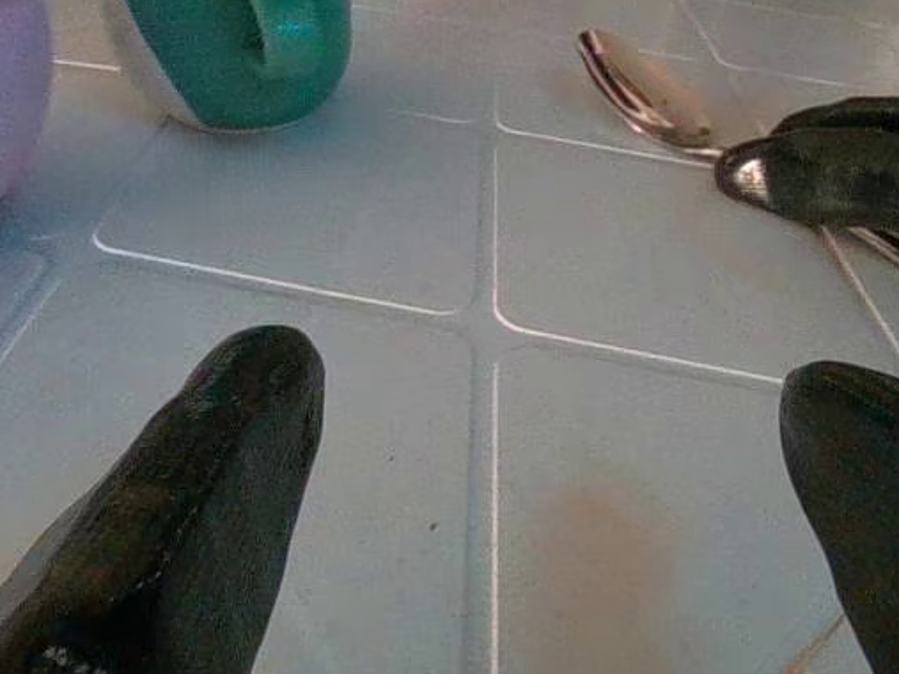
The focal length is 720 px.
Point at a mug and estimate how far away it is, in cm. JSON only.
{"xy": [231, 6], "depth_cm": 19.1}
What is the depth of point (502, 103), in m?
0.277
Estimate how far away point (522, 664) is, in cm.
11.9
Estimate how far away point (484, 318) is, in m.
0.182
